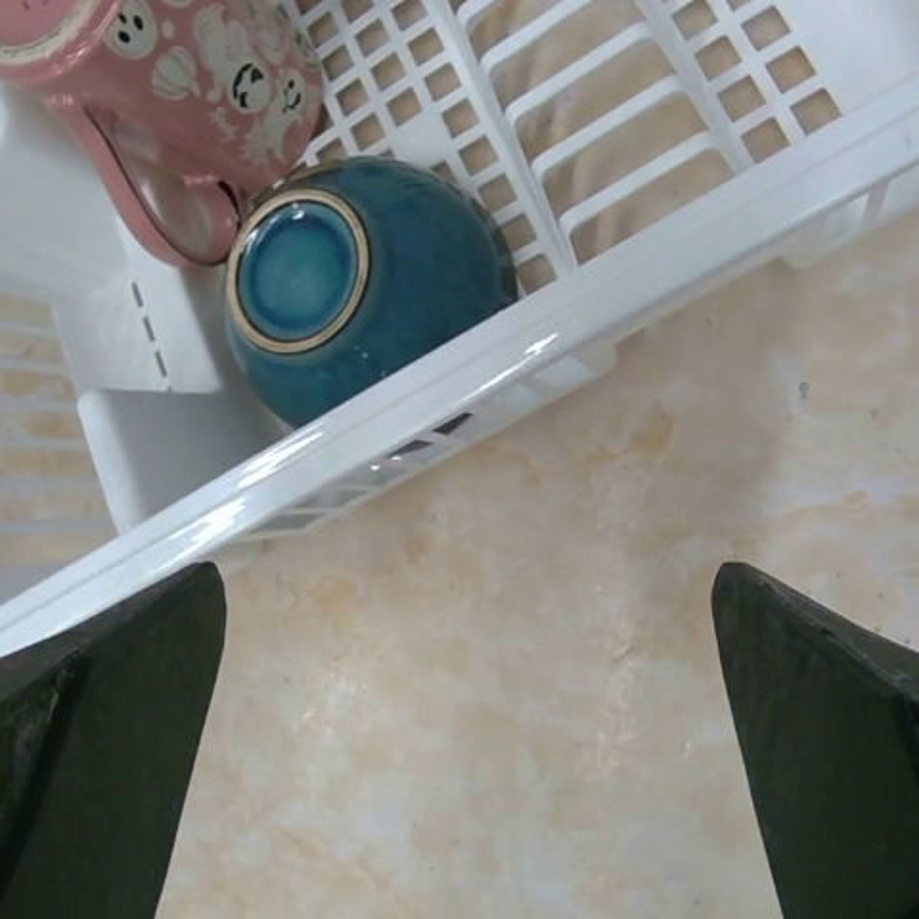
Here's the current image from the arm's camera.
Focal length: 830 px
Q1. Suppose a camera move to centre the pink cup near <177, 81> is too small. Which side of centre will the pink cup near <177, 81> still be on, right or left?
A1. left

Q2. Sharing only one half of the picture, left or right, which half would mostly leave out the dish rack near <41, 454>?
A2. right

